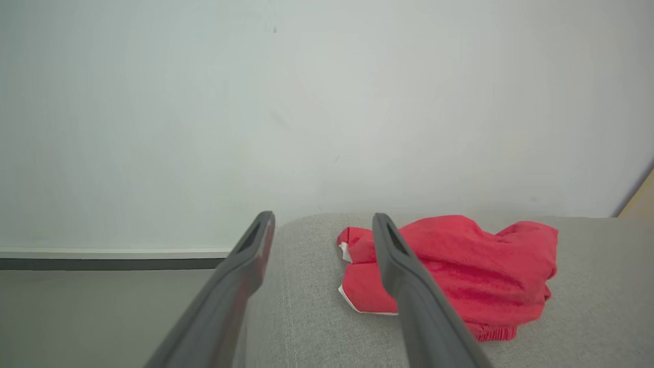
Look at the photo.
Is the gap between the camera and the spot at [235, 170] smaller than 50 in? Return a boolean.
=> true
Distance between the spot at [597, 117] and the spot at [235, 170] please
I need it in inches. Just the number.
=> 40.2
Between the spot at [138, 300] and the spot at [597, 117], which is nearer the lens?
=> spot at [138, 300]
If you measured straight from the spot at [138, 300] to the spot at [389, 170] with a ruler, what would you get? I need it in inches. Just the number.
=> 27.1
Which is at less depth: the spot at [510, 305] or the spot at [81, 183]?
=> spot at [510, 305]
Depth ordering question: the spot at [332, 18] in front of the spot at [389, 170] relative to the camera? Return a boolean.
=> true
